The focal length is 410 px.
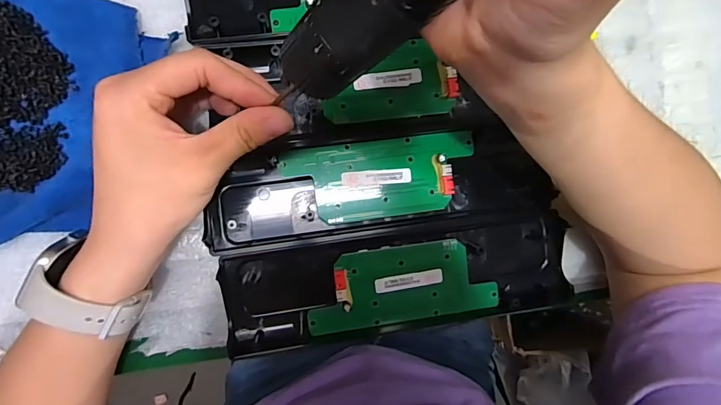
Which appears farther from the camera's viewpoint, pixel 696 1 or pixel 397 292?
pixel 696 1

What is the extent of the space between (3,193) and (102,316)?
122 millimetres

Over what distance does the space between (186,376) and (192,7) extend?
984 millimetres

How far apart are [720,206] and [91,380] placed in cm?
38.0

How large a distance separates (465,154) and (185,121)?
0.19 m

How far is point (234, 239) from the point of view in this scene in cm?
28.4

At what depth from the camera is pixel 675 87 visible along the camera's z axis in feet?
1.09

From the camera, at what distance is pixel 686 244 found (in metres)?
0.23

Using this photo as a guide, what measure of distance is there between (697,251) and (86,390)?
0.36 metres

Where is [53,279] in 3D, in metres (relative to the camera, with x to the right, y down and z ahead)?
(-0.158, 0.040, 0.214)

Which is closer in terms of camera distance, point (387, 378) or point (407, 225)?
point (407, 225)

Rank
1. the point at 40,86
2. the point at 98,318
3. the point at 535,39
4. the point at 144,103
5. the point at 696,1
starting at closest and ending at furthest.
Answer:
the point at 535,39 < the point at 144,103 < the point at 98,318 < the point at 40,86 < the point at 696,1

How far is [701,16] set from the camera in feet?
1.08

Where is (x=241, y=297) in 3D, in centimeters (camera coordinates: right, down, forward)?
(-8.2, 6.6, 28.7)

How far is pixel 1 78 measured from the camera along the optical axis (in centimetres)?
25.9

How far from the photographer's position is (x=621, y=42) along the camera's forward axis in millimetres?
329

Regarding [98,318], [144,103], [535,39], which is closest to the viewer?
[535,39]

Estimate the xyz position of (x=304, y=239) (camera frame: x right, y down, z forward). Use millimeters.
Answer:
(-39, 26, 291)

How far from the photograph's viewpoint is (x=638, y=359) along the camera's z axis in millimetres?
244

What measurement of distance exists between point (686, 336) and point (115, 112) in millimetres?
316

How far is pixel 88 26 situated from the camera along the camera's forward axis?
267 mm

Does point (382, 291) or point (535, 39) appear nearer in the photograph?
point (535, 39)

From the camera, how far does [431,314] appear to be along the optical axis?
0.30 meters
